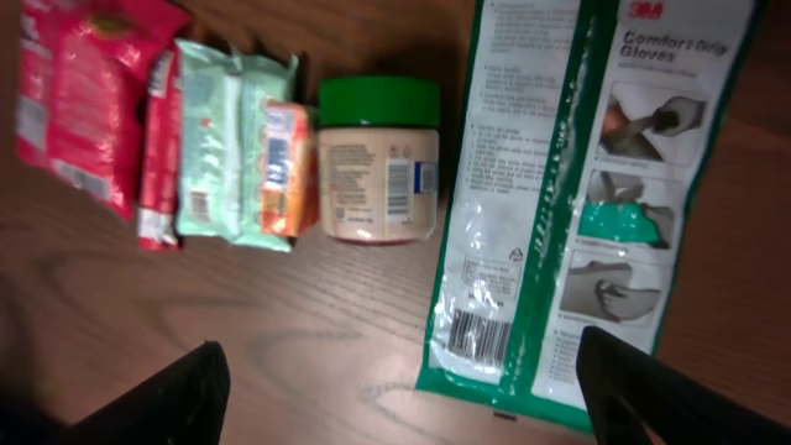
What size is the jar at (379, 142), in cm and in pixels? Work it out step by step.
Physical span ≈ 8.1 cm
Opposite edges: (379, 77), (379, 242)
Span in pixels = 242 − 77 = 165 px
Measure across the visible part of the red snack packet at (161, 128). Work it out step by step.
Physical span ≈ 14.0 cm
Opposite edges: (158, 249), (163, 56)
Span in pixels = √((163 − 158)² + (249 − 56)²) = 193 px
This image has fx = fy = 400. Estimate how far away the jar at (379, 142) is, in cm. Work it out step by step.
Distance from the camera = focal length × physical span ÷ span in pixels = 400 × 8.1 ÷ 165 = 19.6 cm
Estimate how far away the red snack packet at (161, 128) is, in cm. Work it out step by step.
Distance from the camera = focal length × physical span ÷ span in pixels = 400 × 14.0 ÷ 193 = 29.0 cm
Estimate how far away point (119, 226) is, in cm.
32.3
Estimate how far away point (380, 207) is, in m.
0.201
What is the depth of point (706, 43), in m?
0.201
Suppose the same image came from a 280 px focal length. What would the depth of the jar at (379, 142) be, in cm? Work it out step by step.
Distance from the camera = focal length × physical span ÷ span in pixels = 280 × 8.1 ÷ 165 = 13.7 cm
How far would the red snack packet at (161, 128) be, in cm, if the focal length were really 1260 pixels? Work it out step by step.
Distance from the camera = focal length × physical span ÷ span in pixels = 1260 × 14.0 ÷ 193 = 91.4 cm
